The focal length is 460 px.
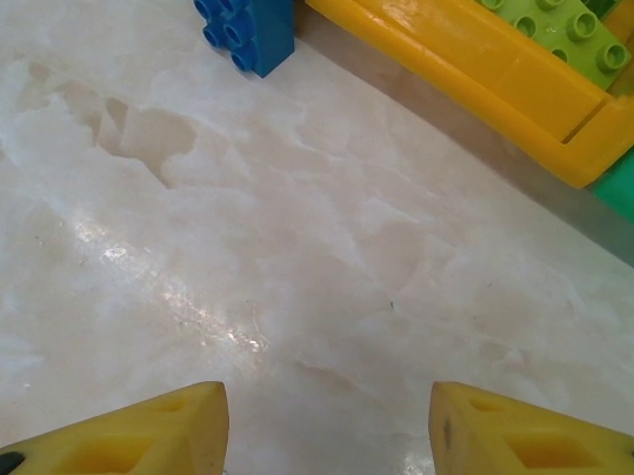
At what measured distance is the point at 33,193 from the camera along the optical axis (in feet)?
0.568

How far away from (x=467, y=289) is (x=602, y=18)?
0.122 meters

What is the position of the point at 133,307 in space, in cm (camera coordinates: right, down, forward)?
(-6.4, 2.5, 16.4)

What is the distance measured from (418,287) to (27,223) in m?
0.145

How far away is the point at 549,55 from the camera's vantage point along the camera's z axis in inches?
5.57

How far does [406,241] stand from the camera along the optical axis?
6.81 inches

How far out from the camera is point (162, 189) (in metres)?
0.175

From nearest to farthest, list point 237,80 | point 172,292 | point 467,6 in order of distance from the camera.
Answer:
point 467,6
point 172,292
point 237,80

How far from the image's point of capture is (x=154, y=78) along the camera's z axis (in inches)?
7.37

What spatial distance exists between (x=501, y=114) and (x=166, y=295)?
0.131 metres

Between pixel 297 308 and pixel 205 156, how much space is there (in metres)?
0.068

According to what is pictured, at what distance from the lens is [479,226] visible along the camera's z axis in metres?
0.175

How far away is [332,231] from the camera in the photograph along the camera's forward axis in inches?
6.81

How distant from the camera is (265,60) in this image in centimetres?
18.0

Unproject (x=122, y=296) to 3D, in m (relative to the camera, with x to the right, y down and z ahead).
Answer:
(-0.068, 0.021, 0.165)

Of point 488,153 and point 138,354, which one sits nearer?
point 138,354

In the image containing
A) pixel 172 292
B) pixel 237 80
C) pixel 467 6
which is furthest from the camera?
pixel 237 80

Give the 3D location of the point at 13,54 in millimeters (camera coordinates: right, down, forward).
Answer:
(-124, -74, 188)

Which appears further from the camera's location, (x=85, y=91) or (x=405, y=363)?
(x=85, y=91)

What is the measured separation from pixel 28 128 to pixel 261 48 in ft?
0.314

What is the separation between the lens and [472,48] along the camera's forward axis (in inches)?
5.85

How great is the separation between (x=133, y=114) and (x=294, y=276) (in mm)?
91
